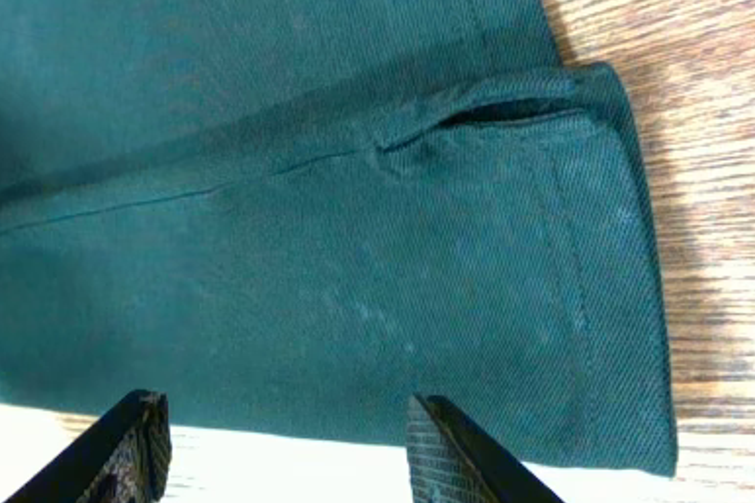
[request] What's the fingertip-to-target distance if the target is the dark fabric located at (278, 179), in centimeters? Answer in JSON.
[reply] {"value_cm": 10.9}
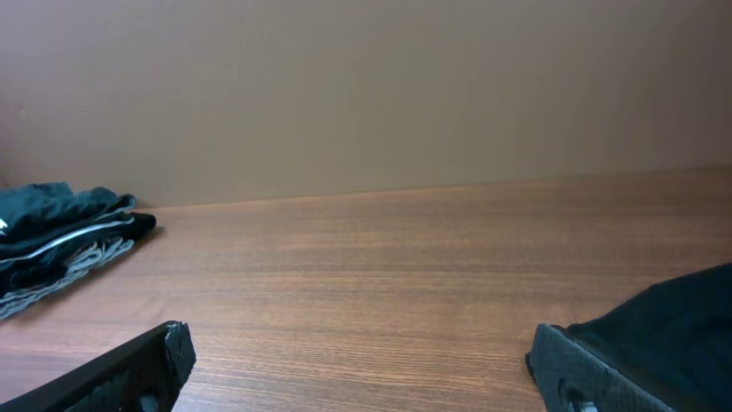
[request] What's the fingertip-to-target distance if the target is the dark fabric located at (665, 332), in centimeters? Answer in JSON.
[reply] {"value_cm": 31.2}
